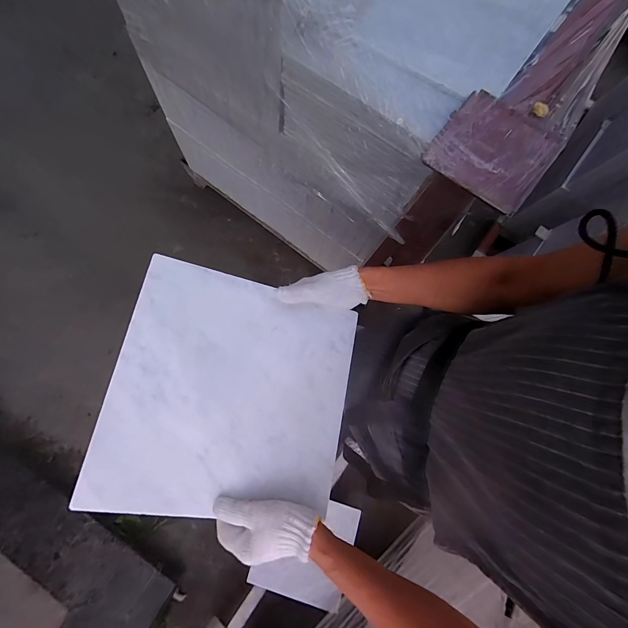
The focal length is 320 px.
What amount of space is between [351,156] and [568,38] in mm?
351

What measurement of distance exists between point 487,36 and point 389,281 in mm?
405

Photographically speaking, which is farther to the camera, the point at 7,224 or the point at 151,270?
the point at 7,224

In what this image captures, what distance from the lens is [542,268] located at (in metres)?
0.337

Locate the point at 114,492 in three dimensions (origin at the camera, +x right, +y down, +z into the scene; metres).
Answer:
(-0.224, 0.201, 0.357)

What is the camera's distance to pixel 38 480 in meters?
1.272

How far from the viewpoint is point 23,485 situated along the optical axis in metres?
1.261

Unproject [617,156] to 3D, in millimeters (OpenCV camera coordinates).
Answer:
(798, -415, 834)

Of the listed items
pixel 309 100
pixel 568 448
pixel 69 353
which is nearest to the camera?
pixel 568 448

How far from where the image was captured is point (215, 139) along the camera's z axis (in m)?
0.956

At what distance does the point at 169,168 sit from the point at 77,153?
0.402 m

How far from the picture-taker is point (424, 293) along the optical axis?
0.428 m

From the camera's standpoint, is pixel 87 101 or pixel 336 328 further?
pixel 87 101

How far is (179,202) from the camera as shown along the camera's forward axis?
1.537 meters

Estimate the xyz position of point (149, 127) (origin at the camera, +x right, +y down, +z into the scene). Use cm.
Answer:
(-87.7, -99.5, 168.8)

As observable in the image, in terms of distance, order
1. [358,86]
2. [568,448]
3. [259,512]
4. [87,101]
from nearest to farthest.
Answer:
1. [568,448]
2. [259,512]
3. [358,86]
4. [87,101]

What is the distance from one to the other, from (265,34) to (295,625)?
1596mm

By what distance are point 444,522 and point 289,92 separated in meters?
0.672

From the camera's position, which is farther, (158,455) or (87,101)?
(87,101)

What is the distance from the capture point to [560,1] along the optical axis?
1.602ft

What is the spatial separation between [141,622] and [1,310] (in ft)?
4.730

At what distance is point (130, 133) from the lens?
165.7 centimetres

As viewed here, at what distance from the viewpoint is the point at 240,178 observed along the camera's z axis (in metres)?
1.080
